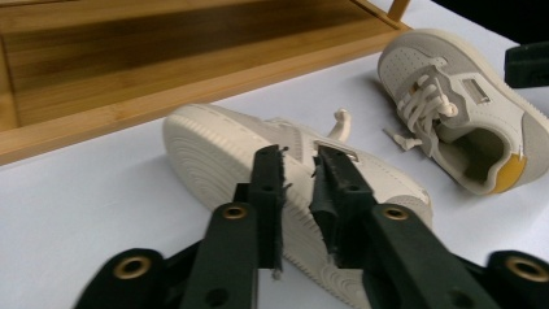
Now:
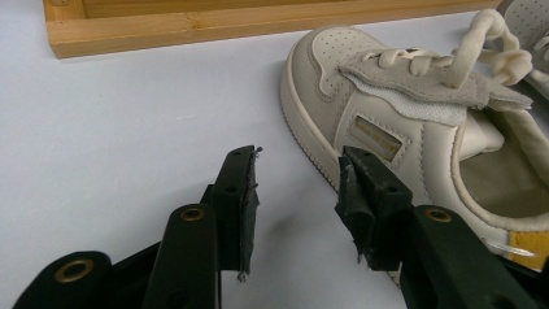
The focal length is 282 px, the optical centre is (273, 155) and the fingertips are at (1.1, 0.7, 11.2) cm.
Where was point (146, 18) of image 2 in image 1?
[73, 118]
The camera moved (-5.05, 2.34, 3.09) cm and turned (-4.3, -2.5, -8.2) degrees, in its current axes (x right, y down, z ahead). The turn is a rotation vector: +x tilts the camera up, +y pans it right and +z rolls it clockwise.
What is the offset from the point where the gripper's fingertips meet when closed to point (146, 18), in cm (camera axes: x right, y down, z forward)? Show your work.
Same point in image 1: (73, 118)
Lens distortion: small
Corrected for the turn = (73, 118) rotated by (4.3, 2.5, 8.2) degrees = (97, 71)
Disparity in y = 71 - 18 = 53 px
Pixels from centre = 71 - 155 = -84 px
Depth = (focal length · move down - pixels from centre · move ahead) / disparity = (282 · 2.34 - (-84) · 3.09) / 53 = (659.88 - (-259.56)) / 53 = 919.44 / 53 = 17.3 cm
Right of the camera ≈ -8.0 cm
Down from the camera ≈ -8.5 cm
From the fingertips = (right, down, depth) - fingertips = (-8.0, -8.5, 17.3) - (1.1, 0.7, 11.2) = (-9.1, -9.2, 6.1) cm
Between the fingers? no
